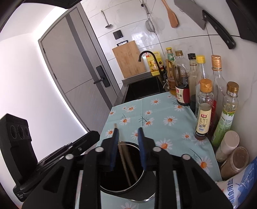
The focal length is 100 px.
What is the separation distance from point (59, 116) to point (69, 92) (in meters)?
0.418

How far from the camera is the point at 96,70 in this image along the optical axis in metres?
1.083

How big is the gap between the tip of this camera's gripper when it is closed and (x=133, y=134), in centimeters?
30.0

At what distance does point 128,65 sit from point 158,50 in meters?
0.352

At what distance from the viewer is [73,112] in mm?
1484

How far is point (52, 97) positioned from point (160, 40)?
1592 mm

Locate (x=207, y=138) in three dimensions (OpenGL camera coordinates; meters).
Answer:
(0.271, -0.109, -0.240)

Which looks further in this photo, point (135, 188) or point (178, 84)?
point (178, 84)

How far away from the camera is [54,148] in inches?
39.99

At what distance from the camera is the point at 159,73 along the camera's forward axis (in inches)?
33.92

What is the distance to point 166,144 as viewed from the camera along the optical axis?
30.8 centimetres

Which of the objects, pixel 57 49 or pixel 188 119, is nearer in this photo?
pixel 188 119

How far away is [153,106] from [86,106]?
3.783 feet

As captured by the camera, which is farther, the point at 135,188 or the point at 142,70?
the point at 142,70

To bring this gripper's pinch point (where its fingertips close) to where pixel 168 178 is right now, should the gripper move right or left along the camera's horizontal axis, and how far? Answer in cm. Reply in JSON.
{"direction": "right", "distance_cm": 2.5}

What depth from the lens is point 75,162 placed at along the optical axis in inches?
2.61

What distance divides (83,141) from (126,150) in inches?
3.56

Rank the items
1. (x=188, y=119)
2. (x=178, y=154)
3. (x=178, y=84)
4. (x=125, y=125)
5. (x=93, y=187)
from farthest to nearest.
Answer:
(x=125, y=125), (x=178, y=84), (x=188, y=119), (x=178, y=154), (x=93, y=187)

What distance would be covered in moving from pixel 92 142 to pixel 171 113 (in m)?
0.389

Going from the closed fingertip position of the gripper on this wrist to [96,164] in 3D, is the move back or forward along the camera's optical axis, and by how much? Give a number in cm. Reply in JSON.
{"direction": "back", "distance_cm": 6.9}

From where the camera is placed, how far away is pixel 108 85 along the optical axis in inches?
45.68

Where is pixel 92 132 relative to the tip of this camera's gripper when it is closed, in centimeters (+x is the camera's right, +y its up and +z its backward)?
(-5.4, -0.3, -1.1)

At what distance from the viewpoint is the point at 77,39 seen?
0.864 metres

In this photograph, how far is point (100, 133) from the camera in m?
1.680

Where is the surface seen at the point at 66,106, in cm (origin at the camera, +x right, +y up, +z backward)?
(-100.6, 0.5, -141.4)

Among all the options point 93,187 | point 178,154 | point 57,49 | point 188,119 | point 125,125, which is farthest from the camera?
point 57,49

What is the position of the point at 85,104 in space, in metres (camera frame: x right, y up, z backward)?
(-0.620, 0.033, -1.373)
